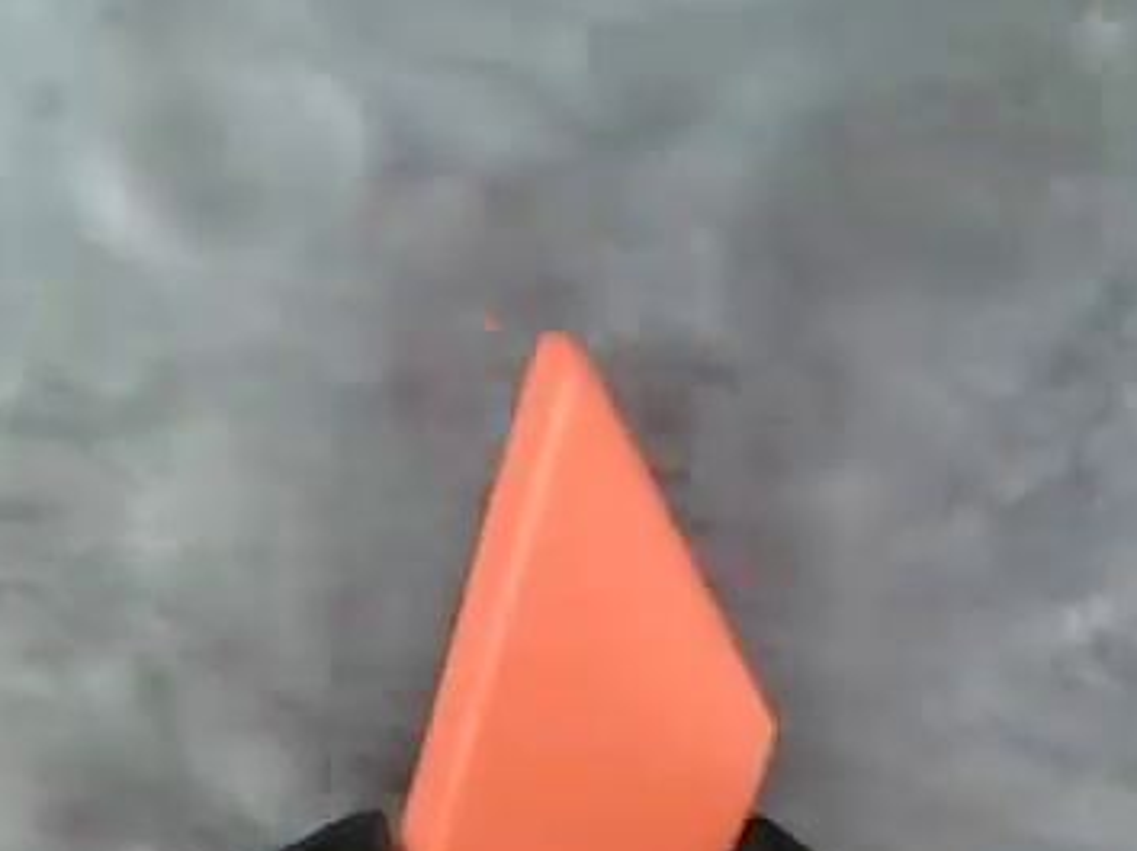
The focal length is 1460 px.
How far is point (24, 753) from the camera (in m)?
0.13
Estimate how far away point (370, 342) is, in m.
0.11
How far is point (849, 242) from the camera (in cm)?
11.0
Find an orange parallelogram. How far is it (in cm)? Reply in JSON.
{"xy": [595, 753], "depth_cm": 11.2}
